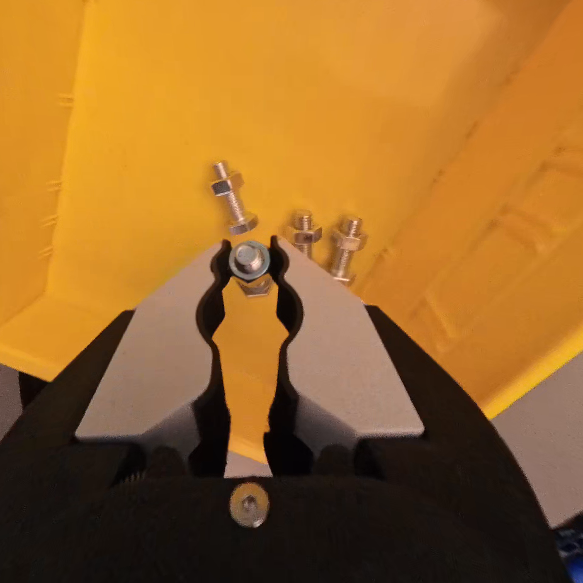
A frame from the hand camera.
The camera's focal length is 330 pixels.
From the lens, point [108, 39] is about 13.8 cm away.
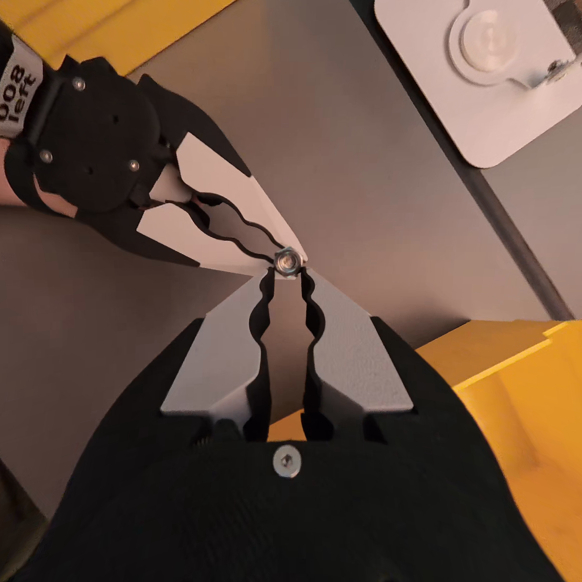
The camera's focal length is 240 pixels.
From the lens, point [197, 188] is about 14.5 cm away.
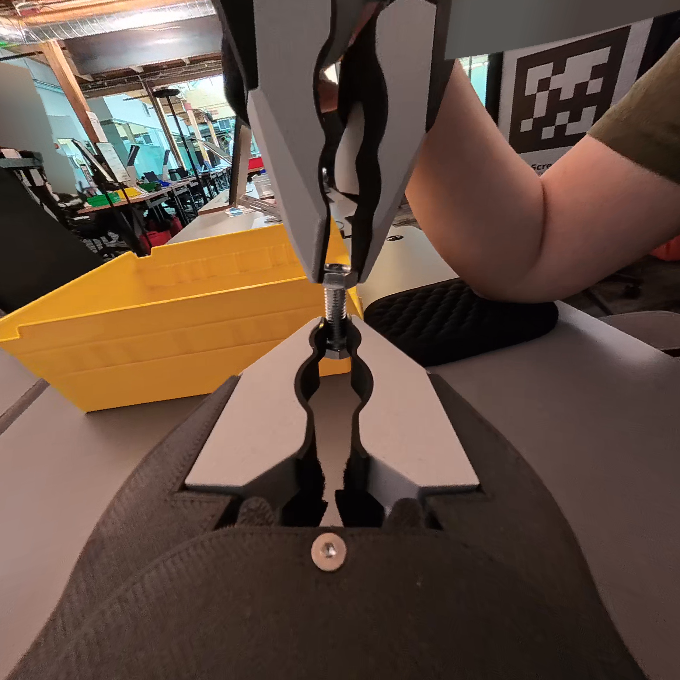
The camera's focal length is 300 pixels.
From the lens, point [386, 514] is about 16.6 cm away.
